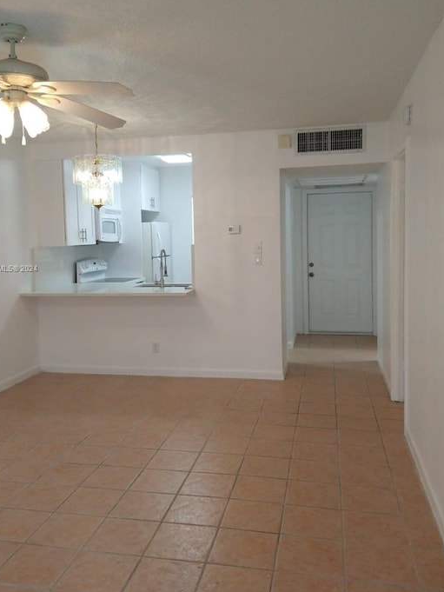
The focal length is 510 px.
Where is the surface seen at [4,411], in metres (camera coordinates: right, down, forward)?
(-1.80, 0.95, 4.22)

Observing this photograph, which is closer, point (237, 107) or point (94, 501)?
point (94, 501)

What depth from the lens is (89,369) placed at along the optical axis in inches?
212

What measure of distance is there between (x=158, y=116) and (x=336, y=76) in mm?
1536

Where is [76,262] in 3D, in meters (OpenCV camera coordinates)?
(-1.78, -0.41, 6.15)

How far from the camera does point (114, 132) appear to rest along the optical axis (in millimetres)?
4675

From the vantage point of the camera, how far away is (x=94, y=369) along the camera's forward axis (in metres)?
5.38

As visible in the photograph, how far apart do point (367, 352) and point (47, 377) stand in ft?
12.0

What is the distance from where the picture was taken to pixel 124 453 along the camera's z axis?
3.39m

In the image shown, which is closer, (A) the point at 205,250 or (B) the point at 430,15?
(B) the point at 430,15

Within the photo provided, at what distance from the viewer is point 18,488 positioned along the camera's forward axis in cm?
294

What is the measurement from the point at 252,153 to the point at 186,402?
2380mm

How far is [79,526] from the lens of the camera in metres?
2.55

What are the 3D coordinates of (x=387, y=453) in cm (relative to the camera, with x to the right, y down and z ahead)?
(105, 99, 335)

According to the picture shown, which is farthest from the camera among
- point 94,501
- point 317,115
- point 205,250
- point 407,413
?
point 205,250

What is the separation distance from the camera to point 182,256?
747 cm

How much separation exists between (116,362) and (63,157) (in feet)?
7.16

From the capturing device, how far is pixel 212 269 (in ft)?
16.5

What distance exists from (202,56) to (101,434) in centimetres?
263

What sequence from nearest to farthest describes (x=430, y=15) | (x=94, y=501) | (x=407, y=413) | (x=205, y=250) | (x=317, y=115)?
(x=430, y=15) < (x=94, y=501) < (x=407, y=413) < (x=317, y=115) < (x=205, y=250)

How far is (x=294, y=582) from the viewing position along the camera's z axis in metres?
2.16

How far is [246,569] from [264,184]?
135 inches

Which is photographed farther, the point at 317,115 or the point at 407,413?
the point at 317,115
